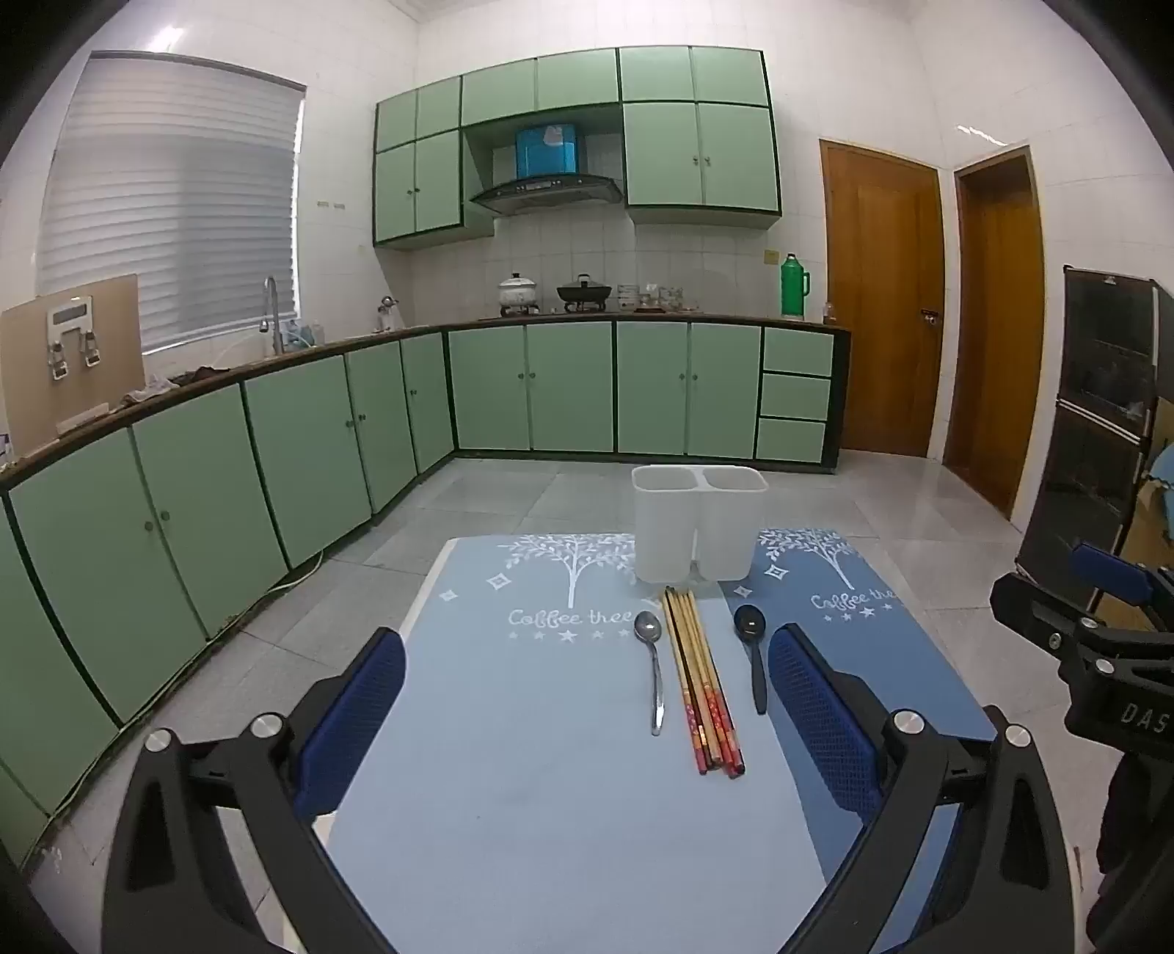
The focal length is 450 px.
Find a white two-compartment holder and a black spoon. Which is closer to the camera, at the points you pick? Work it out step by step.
White two-compartment holder: at (698, 525), depth ≈ 50.0 cm
Black spoon: at (754, 657), depth ≈ 39.3 cm
Comparison: 39.3 < 50.0
Closer to the camera: black spoon
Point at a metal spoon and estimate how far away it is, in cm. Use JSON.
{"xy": [654, 672], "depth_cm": 39.2}
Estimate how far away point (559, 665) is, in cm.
40.7
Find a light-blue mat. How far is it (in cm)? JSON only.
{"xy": [514, 771], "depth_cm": 29.7}
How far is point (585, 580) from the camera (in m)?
0.53
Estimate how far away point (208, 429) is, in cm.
96.9
